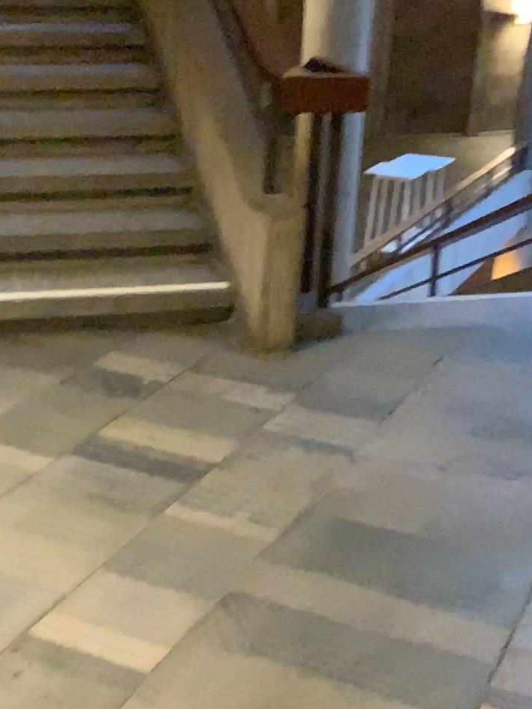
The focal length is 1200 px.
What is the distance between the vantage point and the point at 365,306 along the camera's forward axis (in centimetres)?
461

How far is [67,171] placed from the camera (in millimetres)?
4770

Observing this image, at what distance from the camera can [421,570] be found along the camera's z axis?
2.85m

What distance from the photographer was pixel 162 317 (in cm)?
434

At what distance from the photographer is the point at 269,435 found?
3528 millimetres

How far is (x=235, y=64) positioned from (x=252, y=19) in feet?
0.61

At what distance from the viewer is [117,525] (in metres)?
2.97

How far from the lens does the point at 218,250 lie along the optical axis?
4.45 m

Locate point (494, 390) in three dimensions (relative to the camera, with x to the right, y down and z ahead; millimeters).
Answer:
(731, 118, 3923)

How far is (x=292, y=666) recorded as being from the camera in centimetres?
245

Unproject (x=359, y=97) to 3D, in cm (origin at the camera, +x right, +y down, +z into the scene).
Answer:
(31, -85, 406)

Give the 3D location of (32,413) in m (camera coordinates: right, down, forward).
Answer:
(-0.70, 0.18, 3.56)

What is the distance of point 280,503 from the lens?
3.14m
